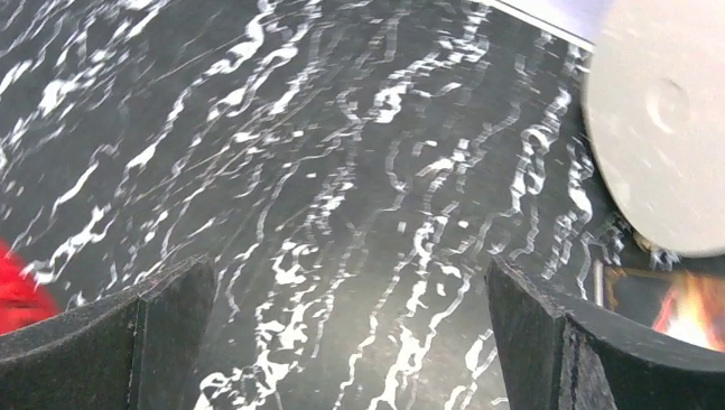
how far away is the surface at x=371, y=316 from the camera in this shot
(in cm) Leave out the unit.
43.6

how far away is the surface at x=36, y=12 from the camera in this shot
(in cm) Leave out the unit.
54.8

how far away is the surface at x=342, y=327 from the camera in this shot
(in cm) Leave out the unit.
43.2

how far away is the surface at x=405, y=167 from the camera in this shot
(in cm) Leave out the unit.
48.7

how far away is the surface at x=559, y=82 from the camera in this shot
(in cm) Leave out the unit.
52.5

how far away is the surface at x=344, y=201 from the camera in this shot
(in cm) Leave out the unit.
47.4

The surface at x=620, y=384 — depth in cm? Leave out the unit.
7.1

